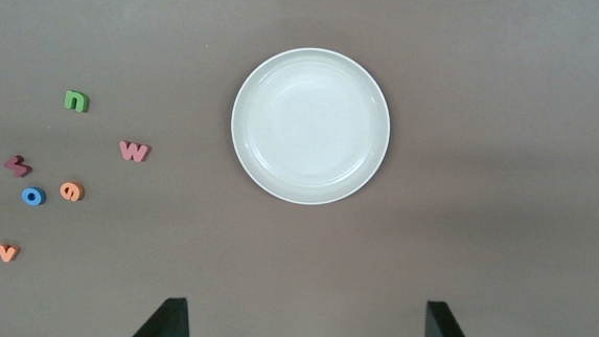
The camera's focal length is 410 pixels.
Measured from the camera, the plate at (309, 111) is 52 centimeters away.
The width across the plate at (309, 111) works out to 20 centimeters.
